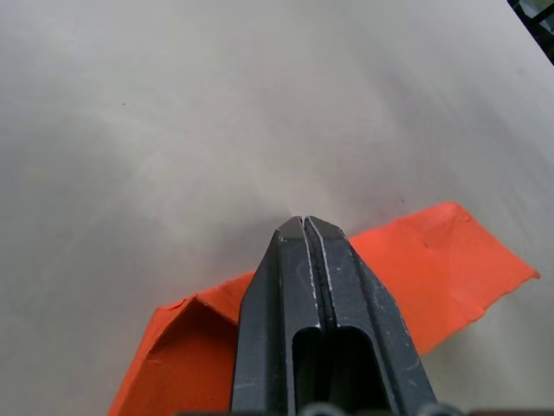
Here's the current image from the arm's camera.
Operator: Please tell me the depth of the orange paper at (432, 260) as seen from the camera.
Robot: 115 millimeters
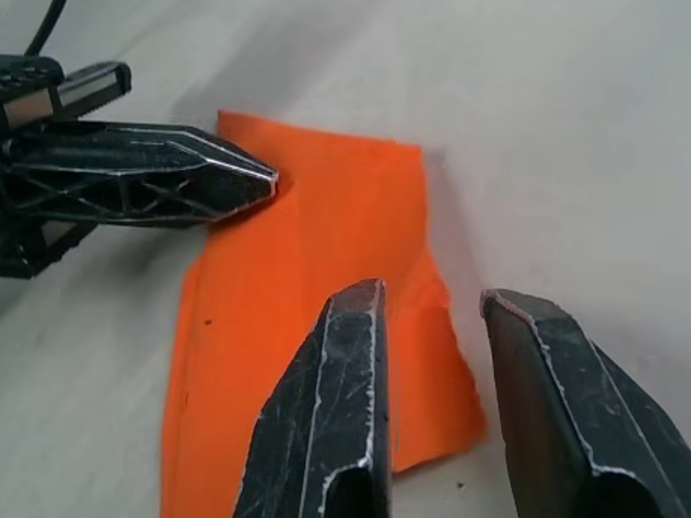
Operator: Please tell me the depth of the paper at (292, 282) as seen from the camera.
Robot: 151 millimeters
